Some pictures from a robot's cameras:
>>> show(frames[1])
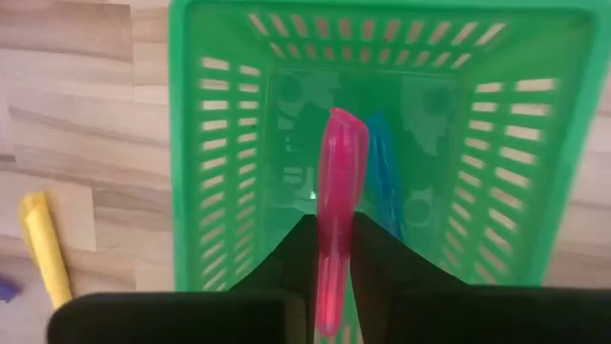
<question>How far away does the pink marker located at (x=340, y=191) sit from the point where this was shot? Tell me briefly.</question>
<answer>Depth: 9.8 centimetres.</answer>
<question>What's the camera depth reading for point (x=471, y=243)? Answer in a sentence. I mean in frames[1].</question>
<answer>The depth is 11.9 centimetres.</answer>
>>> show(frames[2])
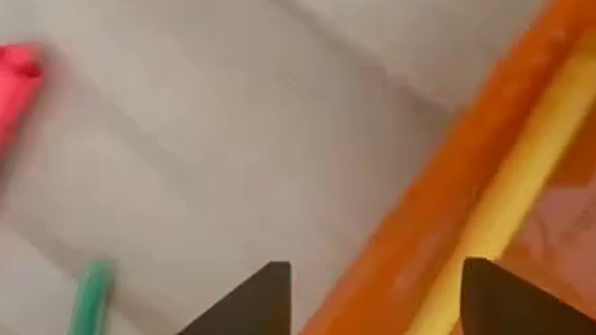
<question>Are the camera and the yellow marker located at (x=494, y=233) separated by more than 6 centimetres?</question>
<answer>Yes</answer>
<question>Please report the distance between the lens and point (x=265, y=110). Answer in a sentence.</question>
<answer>It's 18.8 centimetres away.</answer>
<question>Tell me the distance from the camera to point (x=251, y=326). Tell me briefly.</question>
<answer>About 7.5 centimetres from the camera.</answer>
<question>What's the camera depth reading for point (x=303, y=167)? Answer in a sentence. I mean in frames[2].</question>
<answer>It's roughly 18.8 centimetres from the lens.</answer>
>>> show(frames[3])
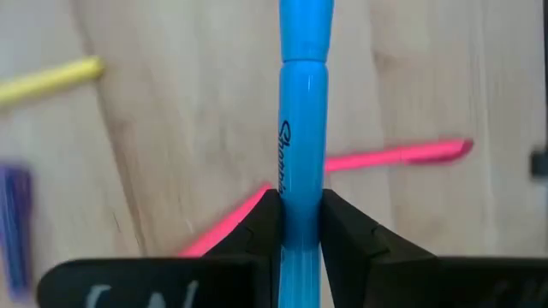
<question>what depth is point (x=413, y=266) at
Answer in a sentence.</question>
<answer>It's 4.3 centimetres away.</answer>
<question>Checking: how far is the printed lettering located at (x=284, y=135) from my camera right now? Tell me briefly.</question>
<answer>Close to 9.4 centimetres.</answer>
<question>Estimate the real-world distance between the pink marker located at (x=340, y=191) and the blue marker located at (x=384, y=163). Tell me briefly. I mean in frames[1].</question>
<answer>Roughly 4.9 centimetres.</answer>
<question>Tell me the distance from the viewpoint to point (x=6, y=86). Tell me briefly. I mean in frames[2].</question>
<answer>20.3 centimetres, roughly.</answer>
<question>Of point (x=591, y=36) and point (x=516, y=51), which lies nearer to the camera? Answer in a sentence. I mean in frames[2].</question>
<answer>Pretty sure it's point (x=516, y=51).</answer>
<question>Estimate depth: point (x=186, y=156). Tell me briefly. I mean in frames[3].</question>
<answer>Estimated at 19.6 centimetres.</answer>
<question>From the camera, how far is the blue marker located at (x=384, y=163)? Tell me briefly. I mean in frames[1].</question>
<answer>Depth: 14.0 centimetres.</answer>
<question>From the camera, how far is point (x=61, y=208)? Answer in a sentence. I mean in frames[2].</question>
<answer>The camera is 22.6 centimetres from point (x=61, y=208).</answer>
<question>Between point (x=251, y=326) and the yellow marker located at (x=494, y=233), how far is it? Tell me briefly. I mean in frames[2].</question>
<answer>About 8.8 centimetres.</answer>
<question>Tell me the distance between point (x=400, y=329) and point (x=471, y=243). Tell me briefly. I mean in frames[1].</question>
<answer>Somewhere around 7.2 centimetres.</answer>
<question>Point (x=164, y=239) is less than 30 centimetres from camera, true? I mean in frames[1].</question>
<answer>Yes</answer>
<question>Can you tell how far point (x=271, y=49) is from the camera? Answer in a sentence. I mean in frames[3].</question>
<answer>The camera is 18.9 centimetres from point (x=271, y=49).</answer>
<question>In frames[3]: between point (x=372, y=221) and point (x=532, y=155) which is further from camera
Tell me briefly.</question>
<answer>Point (x=532, y=155), I'd say.</answer>
